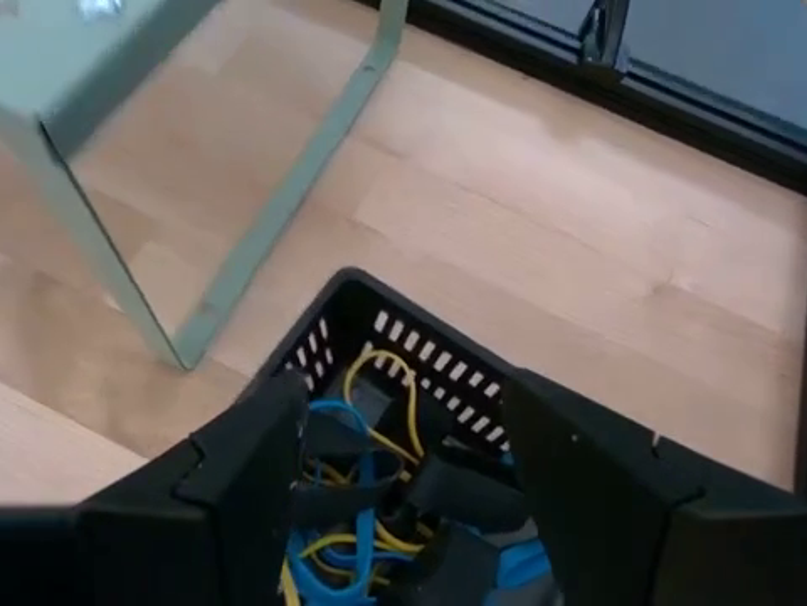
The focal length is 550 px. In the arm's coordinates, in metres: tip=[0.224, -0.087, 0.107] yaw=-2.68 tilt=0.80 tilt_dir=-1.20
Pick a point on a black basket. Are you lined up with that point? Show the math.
Black basket: at (360, 317)
Spot straight below the gripper: (365, 467)
Gap right in the image ≈ -0.002 m
Gap up in the image ≈ 0.054 m
Image right, in the arm's axes = (cos(yaw), sin(yaw)) = (cos(-2.68), sin(-2.68)) = (-0.895, -0.445)
Image up, in the arm's axes = (-sin(yaw), cos(yaw)) = (0.445, -0.895)
Move = gap right * image right + gap up * image up = -0.002 * (-0.895, -0.445) + 0.054 * (0.445, -0.895) = (0.026, -0.047) m
New position = tip + move = (0.224, -0.087) + (0.026, -0.047) = (0.250, -0.134) m
Length of the move = sqrt(0.026^2 + (-0.047)^2) = 0.054 m
Lined up (within 0.02 m)? 0.054 >= 0.02, so no
